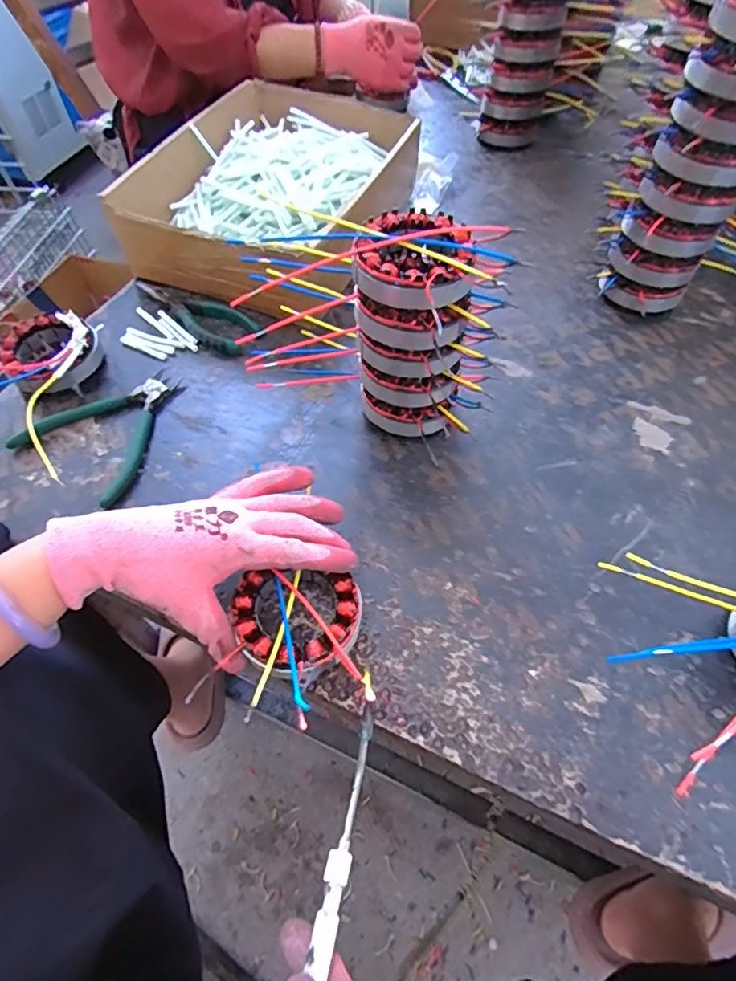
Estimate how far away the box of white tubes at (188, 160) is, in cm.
62.2
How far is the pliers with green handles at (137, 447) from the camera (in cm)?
47.6
